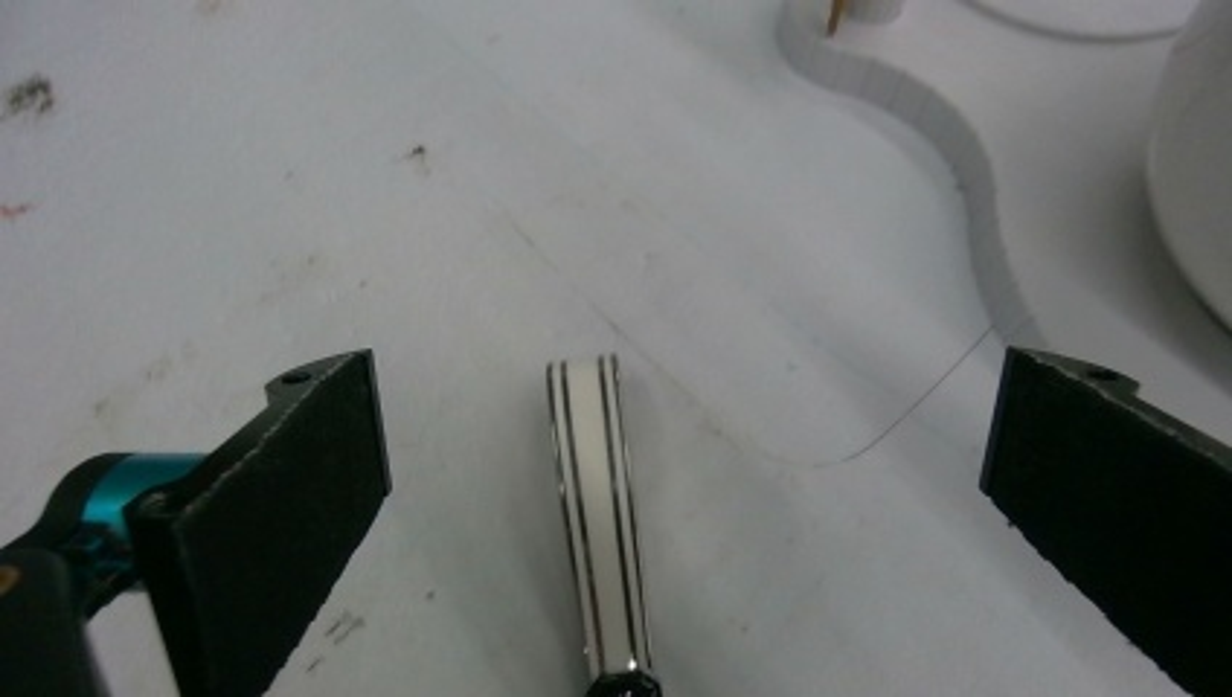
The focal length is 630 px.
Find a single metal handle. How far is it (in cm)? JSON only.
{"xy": [597, 492], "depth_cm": 14.0}
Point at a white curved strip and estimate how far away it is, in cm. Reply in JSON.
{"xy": [931, 132], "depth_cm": 19.8}
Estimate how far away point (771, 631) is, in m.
0.143
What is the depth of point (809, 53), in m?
0.210
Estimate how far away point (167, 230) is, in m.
0.203
